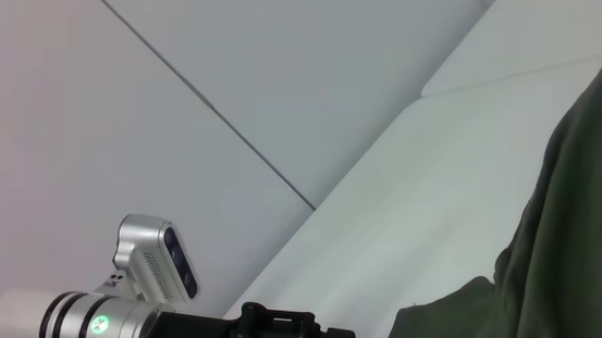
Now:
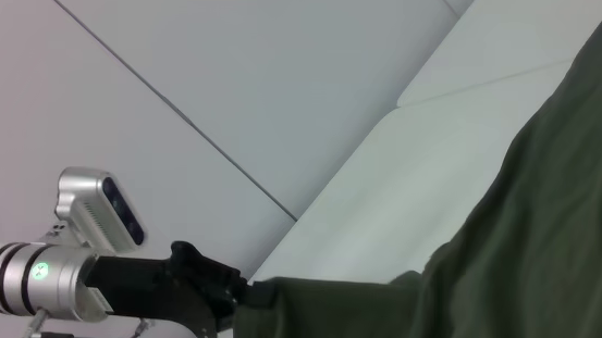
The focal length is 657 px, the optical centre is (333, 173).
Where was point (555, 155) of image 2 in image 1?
[589, 154]
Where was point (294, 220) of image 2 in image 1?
[312, 208]
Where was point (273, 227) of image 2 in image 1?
[290, 217]
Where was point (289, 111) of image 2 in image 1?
[311, 98]
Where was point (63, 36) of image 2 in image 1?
[87, 15]
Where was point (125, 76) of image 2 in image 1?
[148, 57]
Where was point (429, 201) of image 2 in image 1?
[453, 195]
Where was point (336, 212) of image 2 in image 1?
[356, 202]
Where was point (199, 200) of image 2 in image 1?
[218, 185]
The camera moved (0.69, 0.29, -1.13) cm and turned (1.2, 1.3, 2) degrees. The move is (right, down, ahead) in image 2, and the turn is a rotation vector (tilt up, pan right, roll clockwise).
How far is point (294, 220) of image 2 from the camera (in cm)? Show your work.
In image 1: (312, 208)
Lens distortion: small
Without the rotation = (312, 208) rotated by (-1.2, -1.3, -2) degrees = (299, 223)
Disparity in x = 299 - 294 = 5 px, too small to triangulate
Depth ≈ 88.4 cm
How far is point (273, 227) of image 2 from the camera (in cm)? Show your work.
In image 1: (290, 217)
Lens distortion: small
Without the rotation = (290, 217) rotated by (-1.2, -1.3, -2) degrees = (277, 233)
Disparity in y = 233 - 227 = 6 px, too small to triangulate
Depth ≈ 87.4 cm
